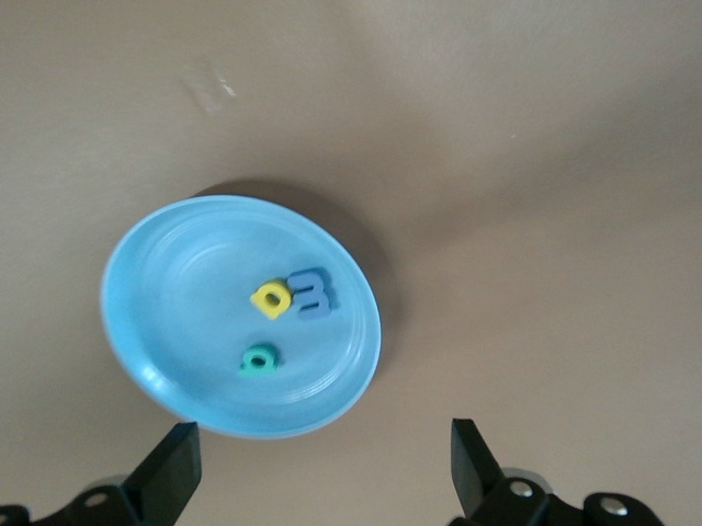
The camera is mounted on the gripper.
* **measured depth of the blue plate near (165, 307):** 31.8 cm
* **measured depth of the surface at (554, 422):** 34.5 cm
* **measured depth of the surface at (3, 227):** 30.7 cm
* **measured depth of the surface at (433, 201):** 27.6 cm
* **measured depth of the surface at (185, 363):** 33.8 cm
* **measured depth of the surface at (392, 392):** 34.4 cm
